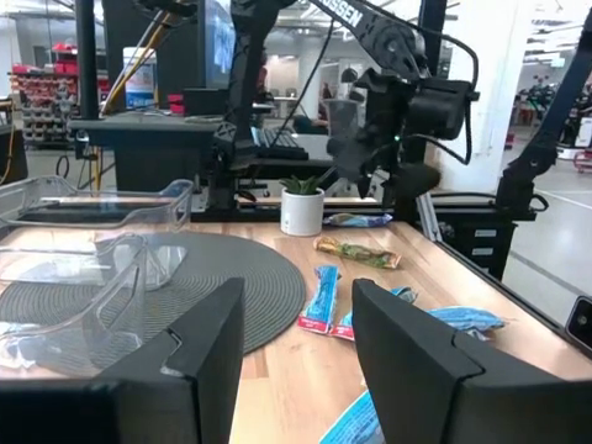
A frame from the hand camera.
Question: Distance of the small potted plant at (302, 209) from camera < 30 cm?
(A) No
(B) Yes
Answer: A

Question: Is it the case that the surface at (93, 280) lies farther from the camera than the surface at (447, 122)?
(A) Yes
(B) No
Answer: B

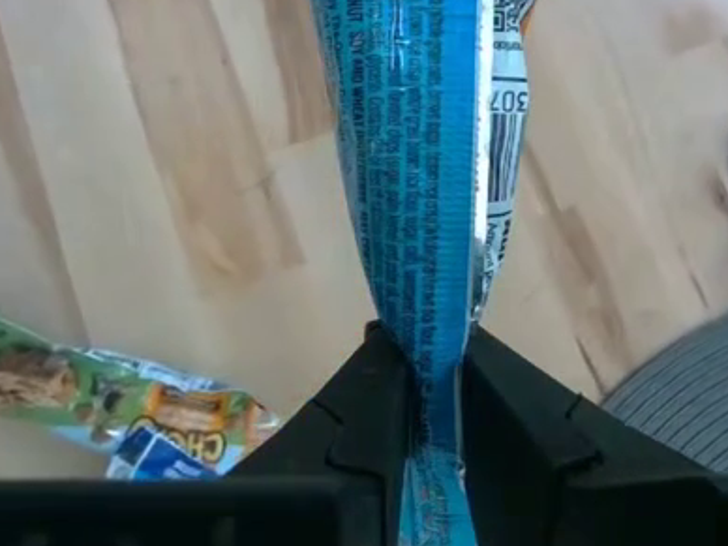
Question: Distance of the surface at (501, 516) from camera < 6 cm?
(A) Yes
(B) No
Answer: B

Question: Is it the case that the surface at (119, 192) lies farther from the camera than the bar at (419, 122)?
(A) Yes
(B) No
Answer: A

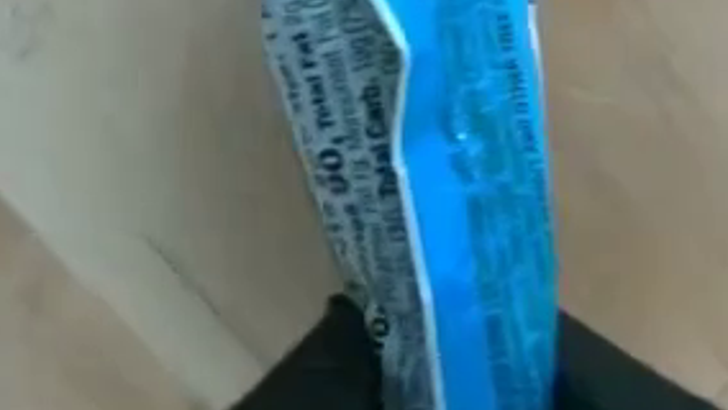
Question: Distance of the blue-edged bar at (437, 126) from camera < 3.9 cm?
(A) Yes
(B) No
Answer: B

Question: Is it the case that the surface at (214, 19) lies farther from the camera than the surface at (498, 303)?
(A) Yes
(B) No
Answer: A

